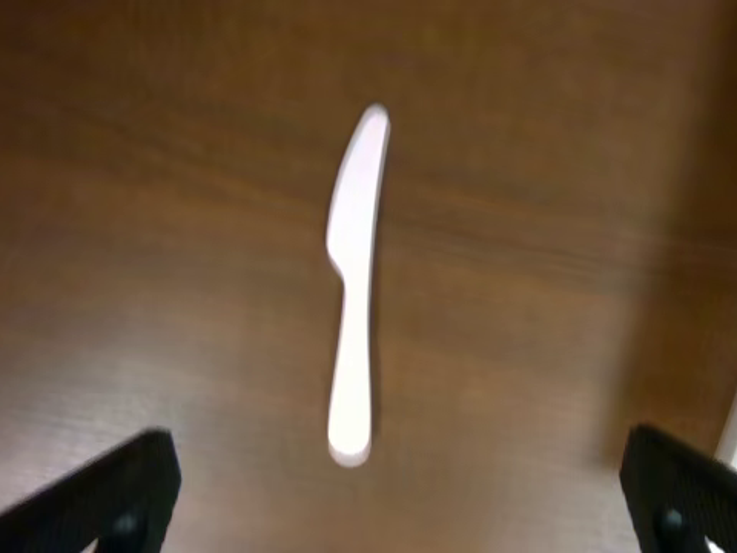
**Question:** Is distance camera to the point at 363,157 smaller than 20 centimetres? (yes/no)
**Answer:** No.

**Question:** Is distance camera to the point at 307,198 smaller than 58 centimetres? (yes/no)
**Answer:** Yes.

**Question:** Is distance camera to the point at 673,349 smaller than 20 centimetres? (yes/no)
**Answer:** No.

